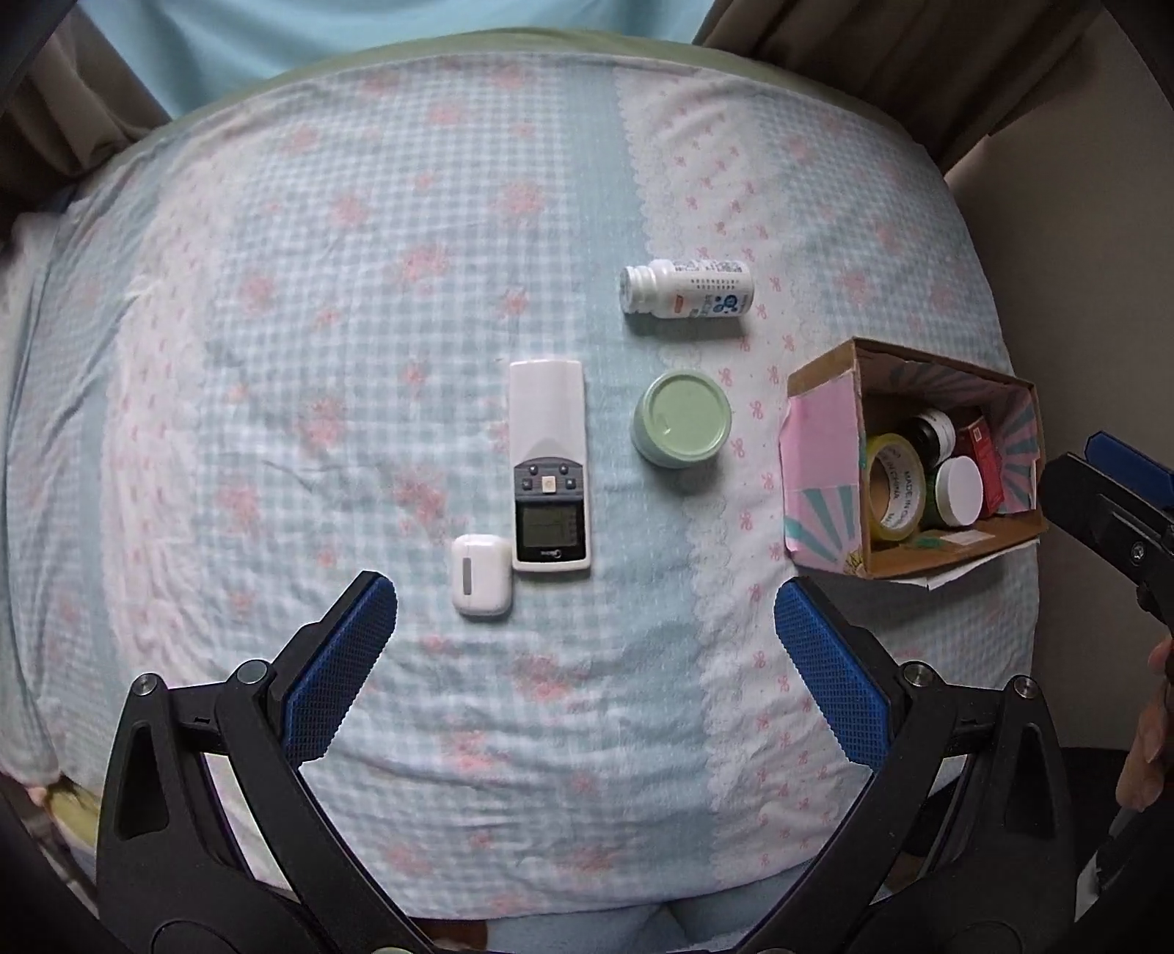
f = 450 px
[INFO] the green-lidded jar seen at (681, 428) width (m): 0.076
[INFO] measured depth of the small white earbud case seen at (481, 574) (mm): 321
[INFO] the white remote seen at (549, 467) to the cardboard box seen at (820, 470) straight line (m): 0.217
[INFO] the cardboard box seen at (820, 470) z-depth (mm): 332
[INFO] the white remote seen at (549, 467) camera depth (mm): 339
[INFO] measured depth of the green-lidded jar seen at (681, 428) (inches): 13.1
